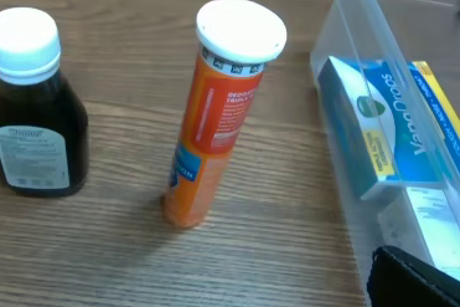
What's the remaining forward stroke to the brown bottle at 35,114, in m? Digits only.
0.096

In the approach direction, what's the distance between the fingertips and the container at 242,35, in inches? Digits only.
2.8

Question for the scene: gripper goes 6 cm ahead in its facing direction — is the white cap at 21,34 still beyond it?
Yes.

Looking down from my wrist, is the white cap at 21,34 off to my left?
Yes.

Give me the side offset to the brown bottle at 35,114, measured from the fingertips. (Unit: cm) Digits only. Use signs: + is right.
-6.4

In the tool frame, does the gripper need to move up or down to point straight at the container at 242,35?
up

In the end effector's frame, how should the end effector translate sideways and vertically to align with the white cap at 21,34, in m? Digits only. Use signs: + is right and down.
[-0.063, -0.030]

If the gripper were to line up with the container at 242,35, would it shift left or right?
right

